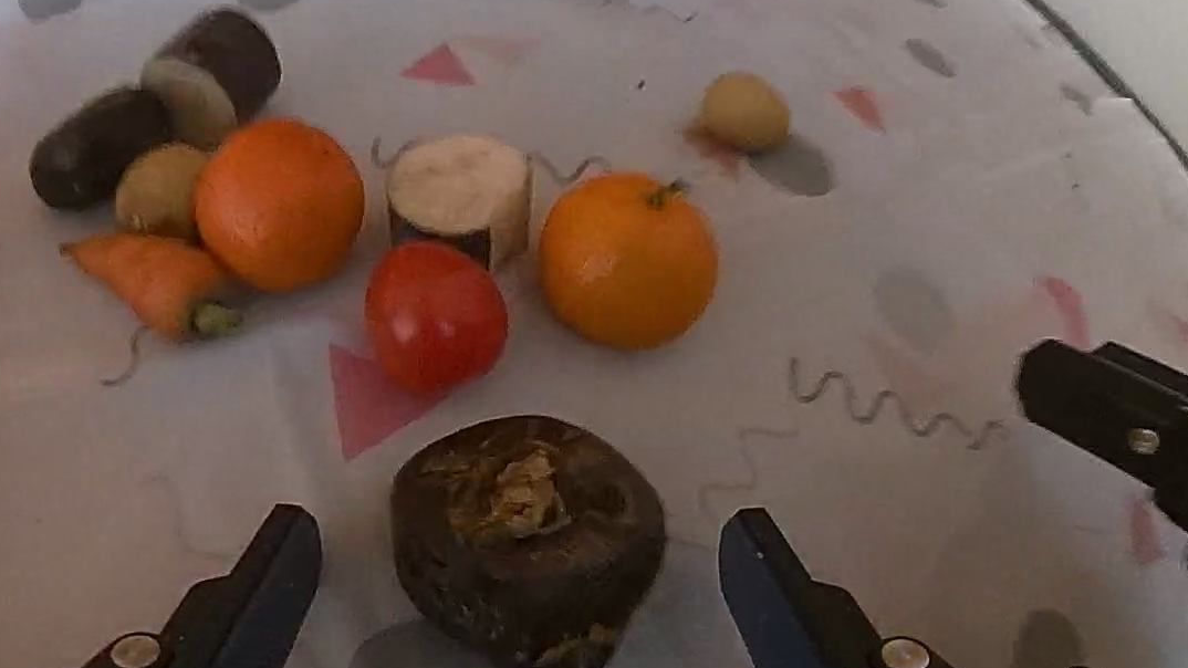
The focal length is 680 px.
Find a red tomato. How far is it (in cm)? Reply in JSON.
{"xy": [436, 316], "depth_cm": 12.9}
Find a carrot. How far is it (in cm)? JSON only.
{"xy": [154, 281], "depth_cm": 13.0}
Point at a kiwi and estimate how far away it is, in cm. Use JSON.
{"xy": [162, 189], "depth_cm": 14.2}
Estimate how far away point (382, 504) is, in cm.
12.5
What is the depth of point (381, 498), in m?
0.126
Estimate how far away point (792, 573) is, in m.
0.088
